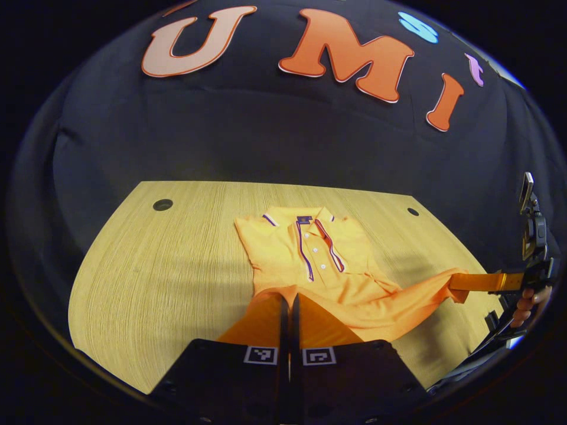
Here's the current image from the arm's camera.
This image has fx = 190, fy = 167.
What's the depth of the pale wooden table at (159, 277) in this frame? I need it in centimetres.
25.7 cm.
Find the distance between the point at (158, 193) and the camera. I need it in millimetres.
471 mm.
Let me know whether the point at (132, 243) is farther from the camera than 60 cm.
No.
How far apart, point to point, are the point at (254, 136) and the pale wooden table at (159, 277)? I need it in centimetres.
45.2 cm.
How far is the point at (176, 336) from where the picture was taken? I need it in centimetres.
17.9 cm.
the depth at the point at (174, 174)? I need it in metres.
0.529 m.
